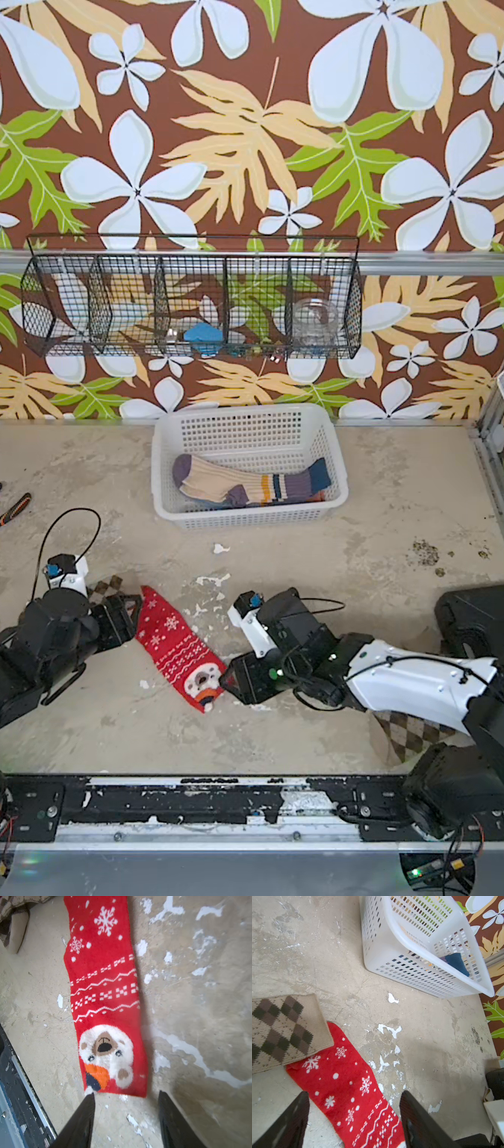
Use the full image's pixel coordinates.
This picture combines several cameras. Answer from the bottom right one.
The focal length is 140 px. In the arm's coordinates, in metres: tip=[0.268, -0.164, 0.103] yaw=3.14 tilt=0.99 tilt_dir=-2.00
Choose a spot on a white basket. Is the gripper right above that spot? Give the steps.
White basket: pixel (408, 961)
Spot straight below the gripper: (315, 1092)
Error right in the image ≈ 0.105 m
Error up in the image ≈ 0.176 m
Image right, in the arm's axes = (cos(yaw), sin(yaw)) = (cos(3.14), sin(3.14)) = (-1.000, 0.002)
Image up, in the arm's axes = (-sin(yaw), cos(yaw)) = (-0.002, -1.000)
Move = error right × image right + error up × image up = 0.105 × (-1.000, 0.002) + 0.176 × (-0.002, -1.000) = (-0.105, -0.176) m
New position = tip + move = (0.268, -0.164) + (-0.105, -0.176) = (0.163, -0.340) m
Distance to move = √((-0.105)² + (-0.176)²) = 0.205 m
Lined up (within 0.02 m)? 0.205 ≥ 0.02, so no
